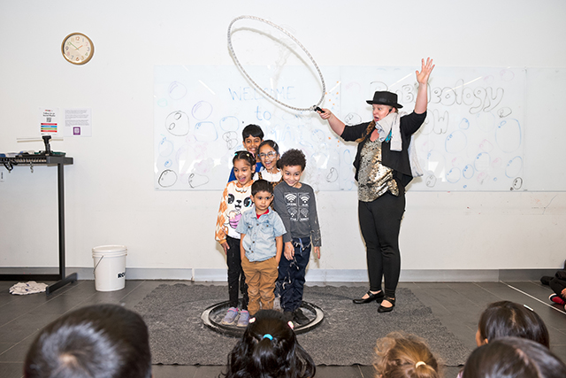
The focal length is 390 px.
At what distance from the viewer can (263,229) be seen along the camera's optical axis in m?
2.34

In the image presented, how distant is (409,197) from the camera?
3.66 m

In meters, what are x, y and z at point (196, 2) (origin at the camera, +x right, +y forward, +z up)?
(-0.79, 3.55, 1.71)

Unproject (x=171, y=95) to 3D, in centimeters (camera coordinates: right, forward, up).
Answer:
(-104, 360, 87)

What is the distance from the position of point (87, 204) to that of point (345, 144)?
98.4 inches

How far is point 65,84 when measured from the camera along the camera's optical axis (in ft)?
11.9

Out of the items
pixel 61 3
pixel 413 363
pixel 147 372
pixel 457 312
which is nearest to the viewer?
pixel 147 372

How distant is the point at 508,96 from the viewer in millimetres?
3635

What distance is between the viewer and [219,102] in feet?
11.8

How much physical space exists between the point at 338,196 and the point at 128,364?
10.4 ft

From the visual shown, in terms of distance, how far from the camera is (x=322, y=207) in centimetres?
365

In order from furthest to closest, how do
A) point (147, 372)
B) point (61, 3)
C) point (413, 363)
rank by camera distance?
1. point (61, 3)
2. point (413, 363)
3. point (147, 372)

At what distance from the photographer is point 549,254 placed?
3.69 meters

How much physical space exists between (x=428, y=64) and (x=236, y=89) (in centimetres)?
172

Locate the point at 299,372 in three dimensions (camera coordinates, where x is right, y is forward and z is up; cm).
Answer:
(6, 137, -65)

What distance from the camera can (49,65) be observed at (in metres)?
3.61

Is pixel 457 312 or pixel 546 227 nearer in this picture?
pixel 457 312

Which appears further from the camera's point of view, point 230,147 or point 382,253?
point 230,147

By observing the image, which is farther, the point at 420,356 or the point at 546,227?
the point at 546,227

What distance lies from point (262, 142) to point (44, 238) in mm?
2456

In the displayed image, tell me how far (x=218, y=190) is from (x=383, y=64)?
6.36 ft

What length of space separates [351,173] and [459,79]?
134 cm

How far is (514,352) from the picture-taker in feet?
1.98
